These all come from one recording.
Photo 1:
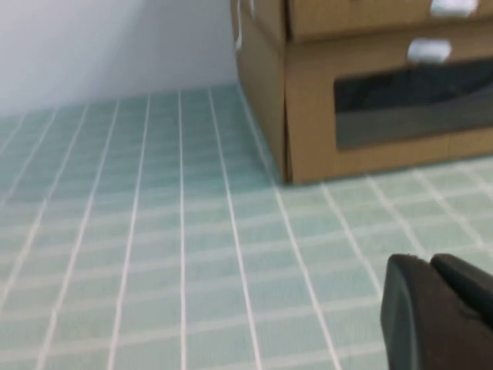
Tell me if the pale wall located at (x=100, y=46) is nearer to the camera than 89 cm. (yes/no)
yes
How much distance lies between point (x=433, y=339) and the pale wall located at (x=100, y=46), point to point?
Best guess: 72.2 cm.
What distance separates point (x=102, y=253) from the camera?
About 41.6 cm.
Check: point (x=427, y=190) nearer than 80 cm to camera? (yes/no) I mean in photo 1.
yes
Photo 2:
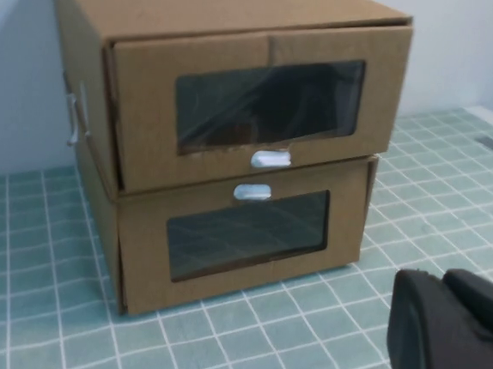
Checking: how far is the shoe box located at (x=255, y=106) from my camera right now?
Its depth is about 46.3 cm.
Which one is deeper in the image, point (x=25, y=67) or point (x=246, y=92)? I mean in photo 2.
Point (x=25, y=67) is deeper.
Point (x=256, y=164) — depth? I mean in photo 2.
I'd say 48.8 cm.
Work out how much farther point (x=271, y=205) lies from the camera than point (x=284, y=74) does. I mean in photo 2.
Depth difference is 7.4 cm.
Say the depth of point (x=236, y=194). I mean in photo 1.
Close to 47.5 cm.
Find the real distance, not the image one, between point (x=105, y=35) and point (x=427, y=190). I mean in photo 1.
My estimate is 51.6 cm.
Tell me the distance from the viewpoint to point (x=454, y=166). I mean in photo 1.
Maybe 47.6 cm.
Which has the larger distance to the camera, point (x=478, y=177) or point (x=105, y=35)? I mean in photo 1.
Point (x=105, y=35) is the farther one.
